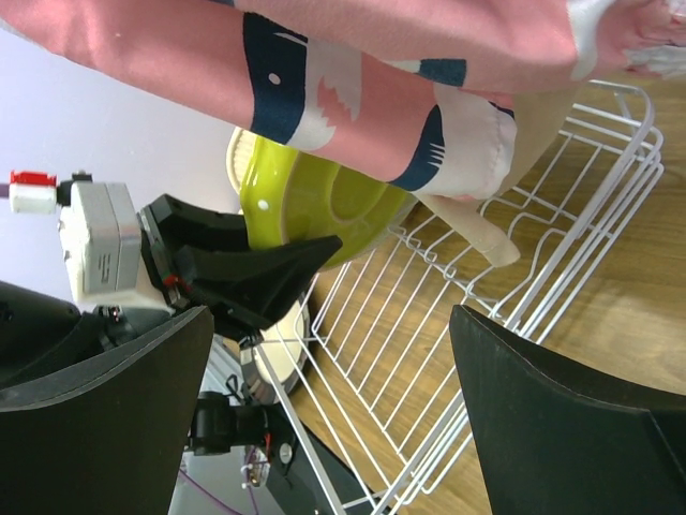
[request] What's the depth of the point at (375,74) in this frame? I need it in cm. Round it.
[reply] 14
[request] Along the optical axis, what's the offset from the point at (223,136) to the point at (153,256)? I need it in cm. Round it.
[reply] -62
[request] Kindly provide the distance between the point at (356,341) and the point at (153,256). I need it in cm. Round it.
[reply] 36
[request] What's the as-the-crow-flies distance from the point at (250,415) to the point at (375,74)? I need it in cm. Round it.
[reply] 63
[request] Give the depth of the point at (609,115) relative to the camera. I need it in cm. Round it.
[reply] 36
